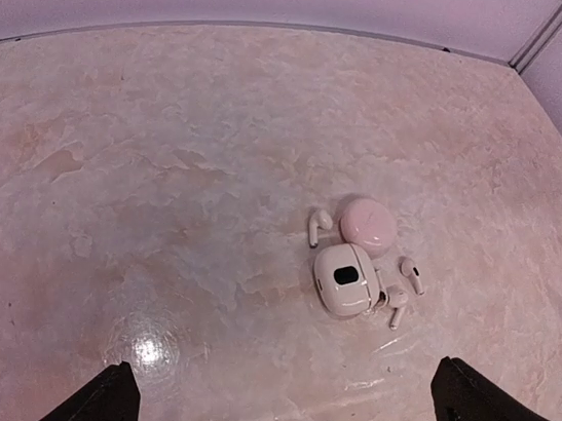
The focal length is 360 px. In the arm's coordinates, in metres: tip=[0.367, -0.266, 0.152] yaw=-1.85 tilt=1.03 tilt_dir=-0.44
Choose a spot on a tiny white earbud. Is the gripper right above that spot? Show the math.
Tiny white earbud: pixel (321, 219)
Where the gripper would land: (227, 397)
Error right in the picture ≈ 0.067 m
Error up in the picture ≈ 0.135 m
Picture right, in the arm's axes = (cos(yaw), sin(yaw)) = (cos(-1.85), sin(-1.85)) = (-0.276, -0.961)
Picture up, in the arm's axes = (-sin(yaw), cos(yaw)) = (0.961, -0.276)
Move = error right × picture right + error up × picture up = 0.067 × (-0.276, -0.961) + 0.135 × (0.961, -0.276) = (0.111, -0.102) m
Goal = tip + move = (0.367, -0.266) + (0.111, -0.102) = (0.478, -0.368) m
Length of the move = √(0.111² + (-0.102)²) = 0.151 m
Lined up (within 0.02 m)? 0.151 ≥ 0.02, so no
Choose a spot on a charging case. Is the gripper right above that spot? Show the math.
Charging case: pixel (345, 275)
Where the gripper would land: (227, 397)
Error right in the picture ≈ 0.078 m
Error up in the picture ≈ 0.083 m
Picture right, in the arm's axes = (cos(yaw), sin(yaw)) = (cos(-1.85), sin(-1.85)) = (-0.276, -0.961)
Picture up, in the arm's axes = (-sin(yaw), cos(yaw)) = (0.961, -0.276)
Move = error right × picture right + error up × picture up = 0.078 × (-0.276, -0.961) + 0.083 × (0.961, -0.276) = (0.058, -0.098) m
Goal = tip + move = (0.367, -0.266) + (0.058, -0.098) = (0.425, -0.364) m
Length of the move = √(0.058² + (-0.098)²) = 0.114 m
Lined up (within 0.02 m)? 0.114 ≥ 0.02, so no
